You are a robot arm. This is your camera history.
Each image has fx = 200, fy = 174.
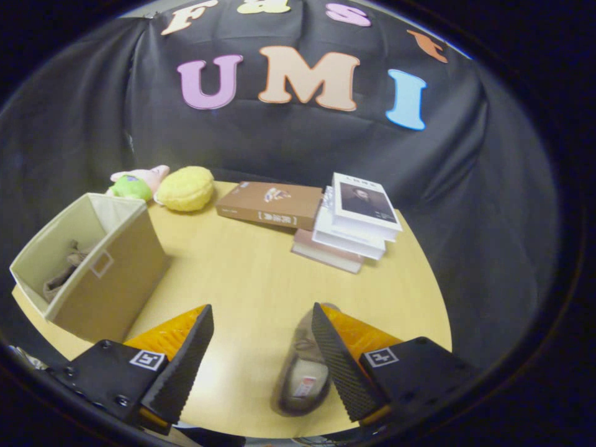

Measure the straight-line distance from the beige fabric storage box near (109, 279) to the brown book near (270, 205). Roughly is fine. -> 399mm
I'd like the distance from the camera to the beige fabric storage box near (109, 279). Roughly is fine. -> 187mm
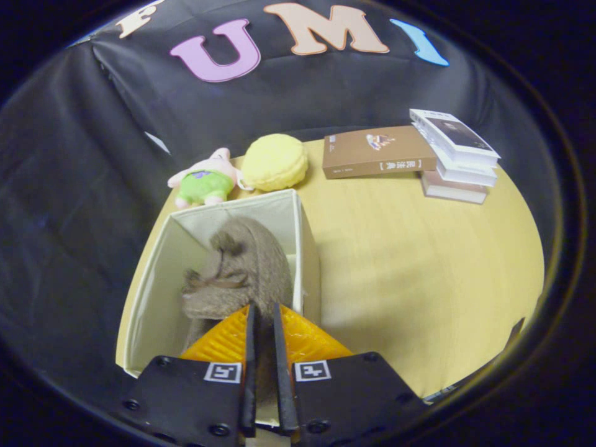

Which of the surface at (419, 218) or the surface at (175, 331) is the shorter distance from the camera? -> the surface at (175, 331)
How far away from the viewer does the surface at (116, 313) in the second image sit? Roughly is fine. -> 383mm
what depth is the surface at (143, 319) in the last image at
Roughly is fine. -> 163mm
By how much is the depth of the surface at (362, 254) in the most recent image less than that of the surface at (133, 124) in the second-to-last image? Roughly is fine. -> 277mm
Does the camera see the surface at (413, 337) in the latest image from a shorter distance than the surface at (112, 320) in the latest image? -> yes
